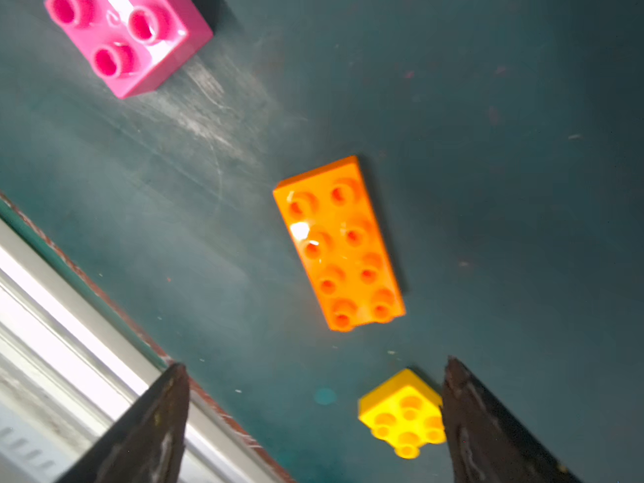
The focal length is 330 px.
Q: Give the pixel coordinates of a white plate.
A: White plate not found
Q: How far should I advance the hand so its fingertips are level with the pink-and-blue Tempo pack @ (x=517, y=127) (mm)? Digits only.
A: Not in view
Q: Point to the orange brick.
A: (x=339, y=243)
Q: At which pixel can you see the loose magenta brick, and how far away, in mm?
A: (x=129, y=9), 94mm
